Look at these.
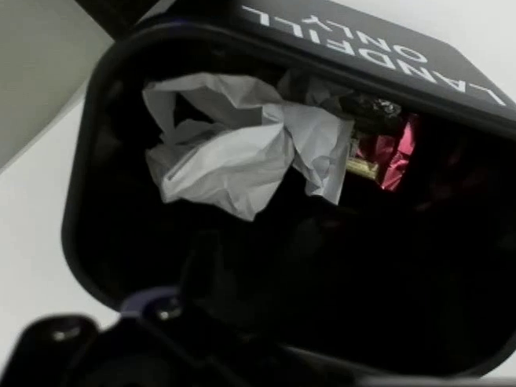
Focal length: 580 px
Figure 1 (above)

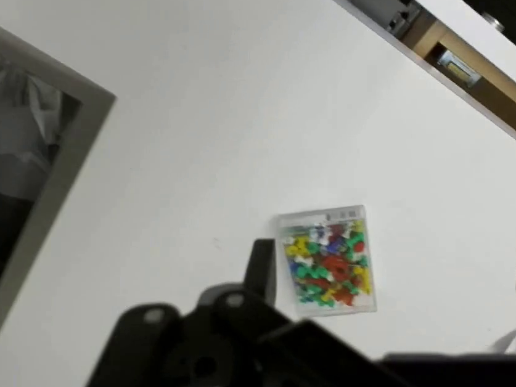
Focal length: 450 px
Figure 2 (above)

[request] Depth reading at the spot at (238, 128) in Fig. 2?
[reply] approximately 32.1 centimeters
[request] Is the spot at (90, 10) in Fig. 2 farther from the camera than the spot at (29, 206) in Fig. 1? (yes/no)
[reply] no
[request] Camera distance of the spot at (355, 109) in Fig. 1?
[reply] approximately 34.2 centimeters
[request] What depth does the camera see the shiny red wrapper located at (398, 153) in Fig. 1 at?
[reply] approximately 37.0 centimeters
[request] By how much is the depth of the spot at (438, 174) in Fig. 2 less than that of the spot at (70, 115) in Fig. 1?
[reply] 5.7 centimeters
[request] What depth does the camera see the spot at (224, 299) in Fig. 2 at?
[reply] approximately 11.5 centimeters
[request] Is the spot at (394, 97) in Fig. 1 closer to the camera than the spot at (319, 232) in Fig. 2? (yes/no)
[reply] yes
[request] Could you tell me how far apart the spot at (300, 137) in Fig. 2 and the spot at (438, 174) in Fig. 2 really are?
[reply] approximately 10.6 centimeters
